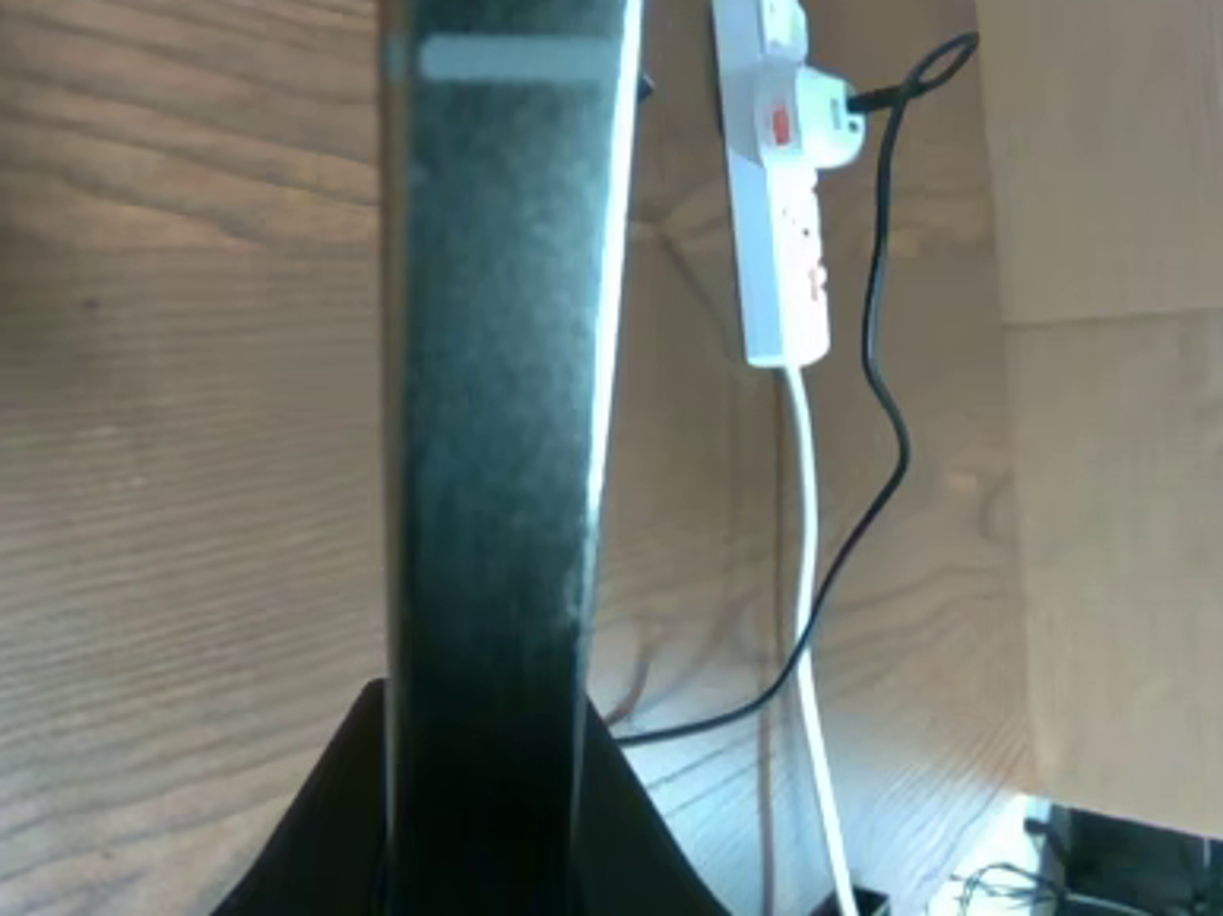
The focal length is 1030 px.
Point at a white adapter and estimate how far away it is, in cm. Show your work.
Location: (790, 122)
Edge pixels: (731, 175), (848, 164)
Span in the image = sqrt((848 - 731)^2 + (175 - 164)^2) = 118 px
True span: about 6.1 cm
Depth = focal length * true span / span in the image = 1030 * 6.1 / 118 = 53.2 cm
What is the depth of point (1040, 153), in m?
0.840
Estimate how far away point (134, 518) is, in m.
0.297
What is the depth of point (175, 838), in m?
0.302
